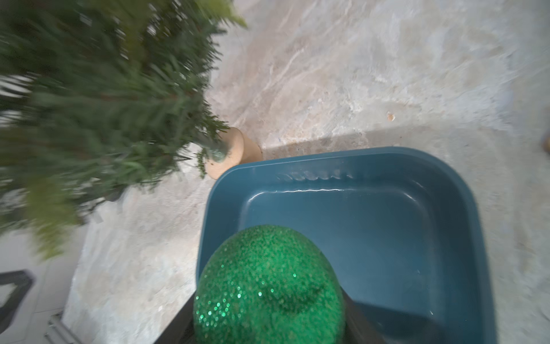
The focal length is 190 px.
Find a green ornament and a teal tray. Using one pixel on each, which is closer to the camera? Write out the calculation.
Green ornament: pixel (270, 297), depth ≈ 5.8 cm
Teal tray: pixel (382, 205), depth ≈ 20.4 cm
Compare the depths: 5.8 < 20.4
Closer to the camera: green ornament
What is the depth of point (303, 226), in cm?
24.4
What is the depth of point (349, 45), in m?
0.273
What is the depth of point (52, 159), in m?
0.094
